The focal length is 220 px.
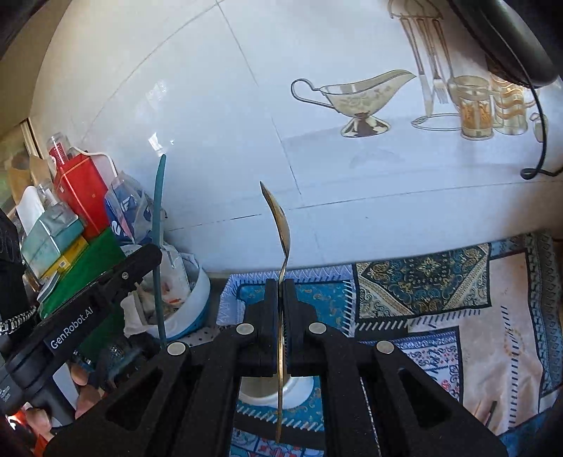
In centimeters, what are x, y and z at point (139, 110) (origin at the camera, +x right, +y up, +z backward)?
(-21.1, 18.9, -24.8)

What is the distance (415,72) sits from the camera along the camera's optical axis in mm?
139

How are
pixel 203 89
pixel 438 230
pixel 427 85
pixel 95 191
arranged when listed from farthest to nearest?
pixel 95 191 > pixel 438 230 > pixel 203 89 > pixel 427 85

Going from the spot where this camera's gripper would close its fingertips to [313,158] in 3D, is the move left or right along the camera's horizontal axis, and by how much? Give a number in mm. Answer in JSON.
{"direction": "right", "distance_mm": 44}

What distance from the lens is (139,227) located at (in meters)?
0.262

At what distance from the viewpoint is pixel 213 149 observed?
0.270 meters

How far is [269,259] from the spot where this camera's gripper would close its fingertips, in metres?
0.254

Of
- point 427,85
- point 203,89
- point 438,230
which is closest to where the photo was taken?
point 427,85

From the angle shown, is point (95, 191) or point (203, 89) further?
point (95, 191)

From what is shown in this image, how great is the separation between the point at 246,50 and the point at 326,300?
0.386m

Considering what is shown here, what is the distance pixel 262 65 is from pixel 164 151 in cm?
20.0

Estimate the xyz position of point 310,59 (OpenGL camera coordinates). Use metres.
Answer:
(0.036, 0.175, -0.166)

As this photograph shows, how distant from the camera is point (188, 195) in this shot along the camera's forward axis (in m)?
0.338

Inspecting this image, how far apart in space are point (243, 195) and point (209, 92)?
0.154m

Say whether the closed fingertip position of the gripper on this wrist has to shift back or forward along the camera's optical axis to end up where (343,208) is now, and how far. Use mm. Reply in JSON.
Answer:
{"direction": "forward", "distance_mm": 146}

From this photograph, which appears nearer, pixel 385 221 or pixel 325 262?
pixel 385 221

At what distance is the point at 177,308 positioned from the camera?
34.4 cm

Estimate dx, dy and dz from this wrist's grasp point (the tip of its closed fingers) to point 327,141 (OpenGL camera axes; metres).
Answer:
(0.057, 0.138, -0.095)

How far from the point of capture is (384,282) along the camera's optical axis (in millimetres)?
311

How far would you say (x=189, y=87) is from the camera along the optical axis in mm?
215

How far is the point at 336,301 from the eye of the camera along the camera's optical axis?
1.142 ft

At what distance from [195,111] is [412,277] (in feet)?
1.291

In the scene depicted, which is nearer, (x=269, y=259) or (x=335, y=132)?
(x=335, y=132)

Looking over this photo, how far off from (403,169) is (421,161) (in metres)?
0.025

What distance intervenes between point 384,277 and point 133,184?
43.2 centimetres

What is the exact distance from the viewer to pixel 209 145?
266 millimetres

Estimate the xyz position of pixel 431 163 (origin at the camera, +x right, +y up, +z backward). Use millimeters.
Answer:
(182, 80, -196)
